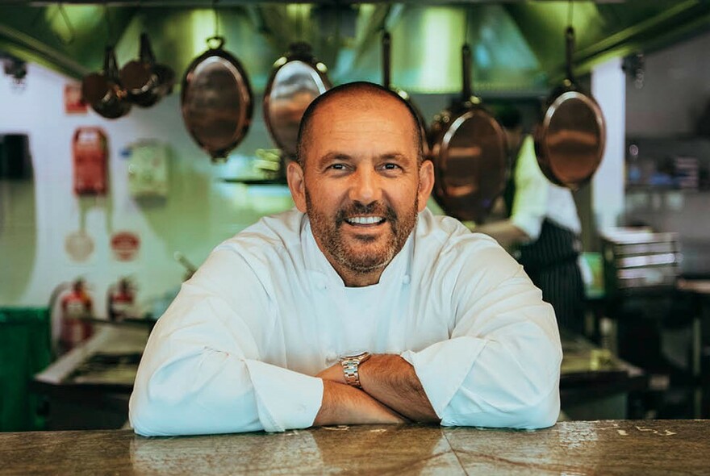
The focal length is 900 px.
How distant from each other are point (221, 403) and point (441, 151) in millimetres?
1622

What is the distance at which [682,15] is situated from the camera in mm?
3143

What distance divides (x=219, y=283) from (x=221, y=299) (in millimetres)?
67

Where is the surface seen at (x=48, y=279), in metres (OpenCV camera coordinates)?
(-1.70, 0.23, 5.00)

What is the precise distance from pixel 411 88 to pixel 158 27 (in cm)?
141

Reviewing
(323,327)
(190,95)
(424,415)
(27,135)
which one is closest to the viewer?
(424,415)

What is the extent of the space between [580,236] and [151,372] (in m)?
4.37

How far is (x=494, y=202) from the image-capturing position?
3.08 meters

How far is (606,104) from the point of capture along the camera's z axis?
5.80 meters

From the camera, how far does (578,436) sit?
4.91 feet

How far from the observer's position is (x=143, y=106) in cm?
317

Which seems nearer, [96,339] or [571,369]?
[571,369]

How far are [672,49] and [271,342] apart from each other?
489cm

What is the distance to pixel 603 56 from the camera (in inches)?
152

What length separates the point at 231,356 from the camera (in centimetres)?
171

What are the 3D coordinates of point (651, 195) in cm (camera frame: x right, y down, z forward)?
(195, -28, 596)

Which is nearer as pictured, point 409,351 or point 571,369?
point 409,351

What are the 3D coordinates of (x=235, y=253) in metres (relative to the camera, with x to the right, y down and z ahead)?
(-0.27, 0.04, 2.02)

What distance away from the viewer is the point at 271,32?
168 inches

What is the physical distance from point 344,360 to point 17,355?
3408mm

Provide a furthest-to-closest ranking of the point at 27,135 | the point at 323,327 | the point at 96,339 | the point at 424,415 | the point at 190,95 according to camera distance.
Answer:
the point at 27,135 → the point at 96,339 → the point at 190,95 → the point at 323,327 → the point at 424,415

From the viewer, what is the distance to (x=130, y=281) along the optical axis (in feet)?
16.4

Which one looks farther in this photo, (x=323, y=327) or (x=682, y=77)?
(x=682, y=77)
